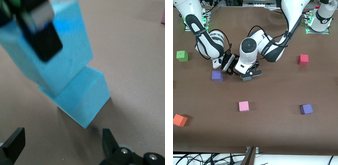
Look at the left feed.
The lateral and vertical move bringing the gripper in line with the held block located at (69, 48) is one centimetre to the right and nine centimetres up.
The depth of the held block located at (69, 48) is eleven centimetres.
